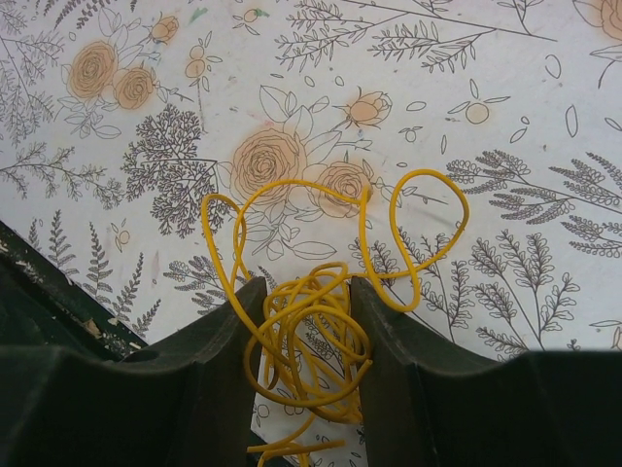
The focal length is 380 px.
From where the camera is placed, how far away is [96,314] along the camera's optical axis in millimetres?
228

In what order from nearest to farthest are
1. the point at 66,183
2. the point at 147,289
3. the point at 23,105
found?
1. the point at 147,289
2. the point at 66,183
3. the point at 23,105

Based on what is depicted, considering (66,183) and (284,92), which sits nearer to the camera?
(284,92)

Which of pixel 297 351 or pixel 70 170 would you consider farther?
pixel 70 170

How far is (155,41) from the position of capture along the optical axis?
0.741 feet

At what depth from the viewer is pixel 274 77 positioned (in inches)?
7.66

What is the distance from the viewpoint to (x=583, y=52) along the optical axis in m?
0.15

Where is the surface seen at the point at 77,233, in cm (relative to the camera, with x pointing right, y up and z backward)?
(-13.7, 0.2, -22.1)

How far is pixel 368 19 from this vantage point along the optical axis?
0.600 ft

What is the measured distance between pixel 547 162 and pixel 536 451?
0.14 metres

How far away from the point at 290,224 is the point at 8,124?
224 millimetres

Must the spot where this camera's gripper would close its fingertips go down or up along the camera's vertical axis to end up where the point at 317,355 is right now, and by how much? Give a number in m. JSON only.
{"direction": "down", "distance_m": 0.032}

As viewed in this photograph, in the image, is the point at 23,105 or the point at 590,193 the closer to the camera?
the point at 590,193

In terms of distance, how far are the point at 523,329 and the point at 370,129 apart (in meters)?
0.10

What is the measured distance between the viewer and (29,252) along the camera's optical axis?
253 mm

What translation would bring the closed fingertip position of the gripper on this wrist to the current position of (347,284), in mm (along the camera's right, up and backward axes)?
(17, -1, -15)

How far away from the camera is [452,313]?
0.15 m

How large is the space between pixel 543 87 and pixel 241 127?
0.14 metres

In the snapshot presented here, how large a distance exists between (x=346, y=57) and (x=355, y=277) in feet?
0.36

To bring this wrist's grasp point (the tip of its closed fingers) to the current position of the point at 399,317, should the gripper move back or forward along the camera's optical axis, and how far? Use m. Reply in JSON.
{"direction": "back", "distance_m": 0.050}

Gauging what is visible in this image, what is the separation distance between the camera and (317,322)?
6.23 inches

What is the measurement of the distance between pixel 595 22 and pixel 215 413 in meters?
0.19

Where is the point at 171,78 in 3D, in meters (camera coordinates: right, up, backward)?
(-0.080, 0.091, -0.217)

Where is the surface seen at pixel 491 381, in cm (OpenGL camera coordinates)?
(1.9, -1.5, -3.9)

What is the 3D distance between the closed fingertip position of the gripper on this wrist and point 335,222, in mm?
36

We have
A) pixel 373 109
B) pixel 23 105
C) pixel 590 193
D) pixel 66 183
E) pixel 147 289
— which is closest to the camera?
pixel 590 193

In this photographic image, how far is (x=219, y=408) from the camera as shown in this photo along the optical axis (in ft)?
0.24
